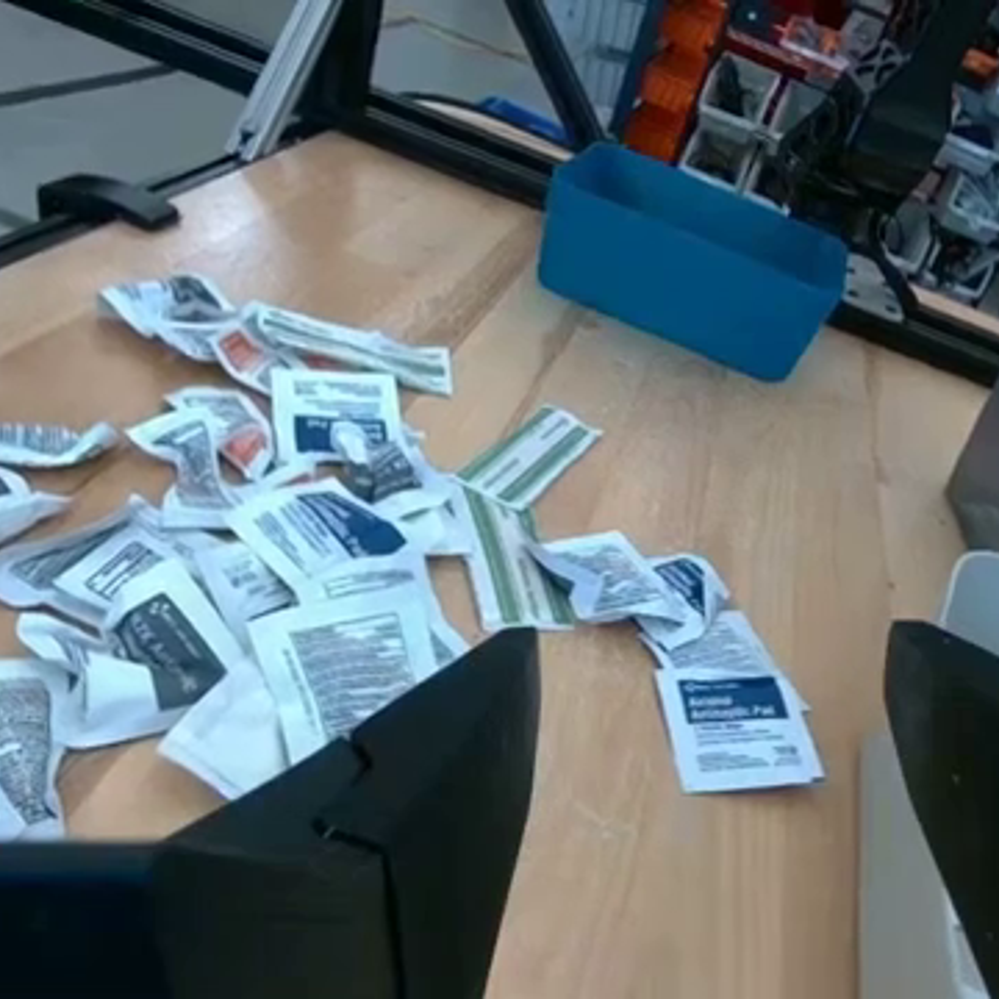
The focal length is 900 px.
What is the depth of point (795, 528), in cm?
43.6
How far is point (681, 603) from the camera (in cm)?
35.2
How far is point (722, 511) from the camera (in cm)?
42.6
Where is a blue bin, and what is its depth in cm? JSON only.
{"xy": [670, 253], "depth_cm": 52.3}
